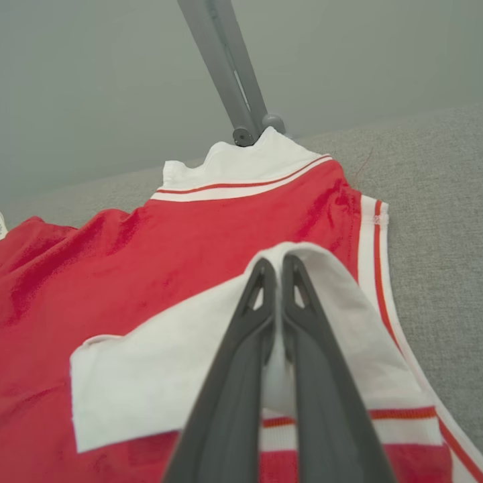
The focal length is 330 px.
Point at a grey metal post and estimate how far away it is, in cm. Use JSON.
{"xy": [231, 74], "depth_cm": 51.3}
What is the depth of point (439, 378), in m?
0.15
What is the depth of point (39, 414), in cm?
18.1
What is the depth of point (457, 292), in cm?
16.8
